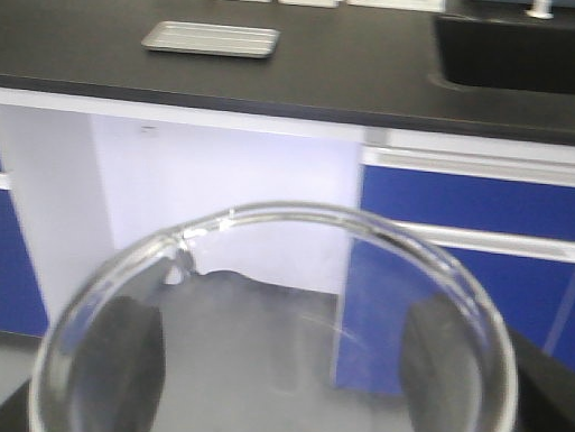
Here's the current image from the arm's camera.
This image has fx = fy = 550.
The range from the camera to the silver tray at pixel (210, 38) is 106.4 centimetres.
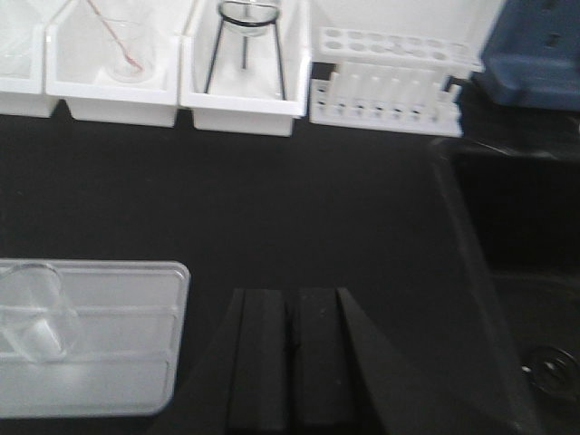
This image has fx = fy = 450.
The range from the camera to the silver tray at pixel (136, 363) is 37.9 centimetres.
